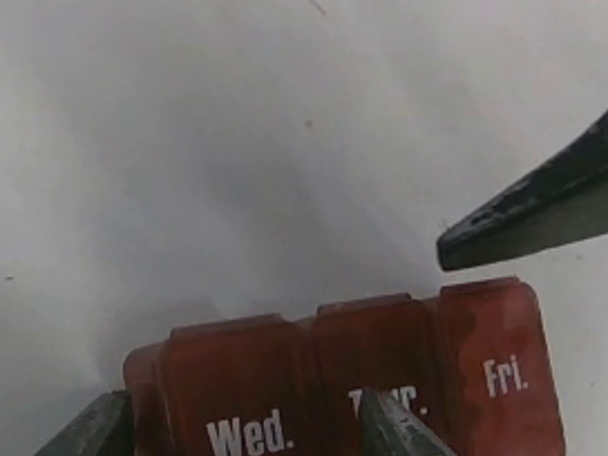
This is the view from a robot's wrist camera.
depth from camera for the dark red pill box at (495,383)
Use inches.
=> around 6.7 inches
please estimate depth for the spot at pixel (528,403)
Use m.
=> around 0.173 metres
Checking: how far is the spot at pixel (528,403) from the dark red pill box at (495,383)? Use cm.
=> around 1.0 centimetres
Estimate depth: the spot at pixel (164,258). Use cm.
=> around 16.4 centimetres
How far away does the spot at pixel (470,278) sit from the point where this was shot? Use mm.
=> around 205 millimetres
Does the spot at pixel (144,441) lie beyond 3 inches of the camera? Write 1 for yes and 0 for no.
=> 1
